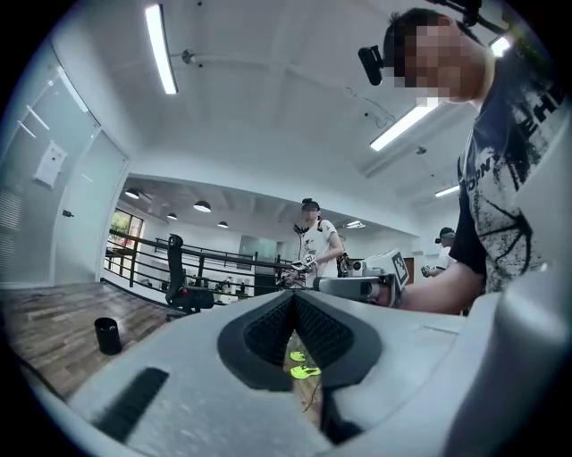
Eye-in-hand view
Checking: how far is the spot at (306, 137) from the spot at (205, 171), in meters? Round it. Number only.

2.2

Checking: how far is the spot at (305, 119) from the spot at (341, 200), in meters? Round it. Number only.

1.9

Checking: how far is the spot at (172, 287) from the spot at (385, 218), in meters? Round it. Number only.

4.7

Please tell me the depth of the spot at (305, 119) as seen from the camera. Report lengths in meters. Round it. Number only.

2.2

